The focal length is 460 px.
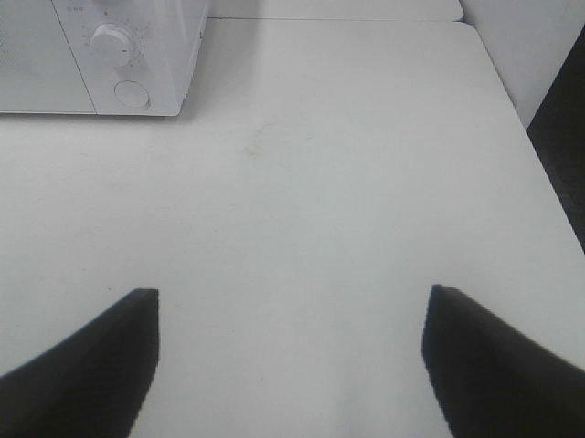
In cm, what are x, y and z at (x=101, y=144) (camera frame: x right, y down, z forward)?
(-21.0, -6.4, 50.6)

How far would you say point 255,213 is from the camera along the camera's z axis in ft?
1.46

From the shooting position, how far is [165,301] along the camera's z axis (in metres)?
0.39

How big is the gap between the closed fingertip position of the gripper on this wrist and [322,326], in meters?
0.26

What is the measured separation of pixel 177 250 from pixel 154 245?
0.02 metres

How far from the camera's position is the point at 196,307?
381 millimetres

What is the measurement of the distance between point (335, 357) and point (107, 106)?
359 millimetres

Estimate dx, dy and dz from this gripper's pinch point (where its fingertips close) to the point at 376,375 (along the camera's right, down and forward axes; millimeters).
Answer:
(63, 99, 225)

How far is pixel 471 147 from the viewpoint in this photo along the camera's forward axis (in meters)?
0.51

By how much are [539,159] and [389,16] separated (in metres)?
0.31

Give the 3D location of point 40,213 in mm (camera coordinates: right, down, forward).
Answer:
(-242, 10, 444)

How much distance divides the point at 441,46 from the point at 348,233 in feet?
1.19

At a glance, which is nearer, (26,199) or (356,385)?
(356,385)

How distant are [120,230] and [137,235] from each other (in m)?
0.02

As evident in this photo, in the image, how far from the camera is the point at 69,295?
388 mm

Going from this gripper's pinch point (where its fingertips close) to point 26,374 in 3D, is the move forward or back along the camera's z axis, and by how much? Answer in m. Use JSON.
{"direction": "back", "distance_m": 0.043}

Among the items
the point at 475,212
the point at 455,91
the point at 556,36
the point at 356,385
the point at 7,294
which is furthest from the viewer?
the point at 455,91

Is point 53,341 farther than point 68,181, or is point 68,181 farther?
point 68,181

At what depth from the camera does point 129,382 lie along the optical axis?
0.10 m

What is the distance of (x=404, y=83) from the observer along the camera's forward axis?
58.8cm

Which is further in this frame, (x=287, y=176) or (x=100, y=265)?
(x=287, y=176)

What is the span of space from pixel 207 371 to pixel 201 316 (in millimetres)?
46

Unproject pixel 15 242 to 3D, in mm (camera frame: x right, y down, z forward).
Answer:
(-253, 36, 422)

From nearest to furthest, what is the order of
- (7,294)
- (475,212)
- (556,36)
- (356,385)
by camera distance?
(356,385) < (7,294) < (475,212) < (556,36)

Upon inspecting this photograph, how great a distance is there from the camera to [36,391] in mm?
72

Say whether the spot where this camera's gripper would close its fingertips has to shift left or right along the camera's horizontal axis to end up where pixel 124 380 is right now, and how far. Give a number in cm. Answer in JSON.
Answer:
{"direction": "left", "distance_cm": 3.5}

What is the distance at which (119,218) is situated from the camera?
1.446ft
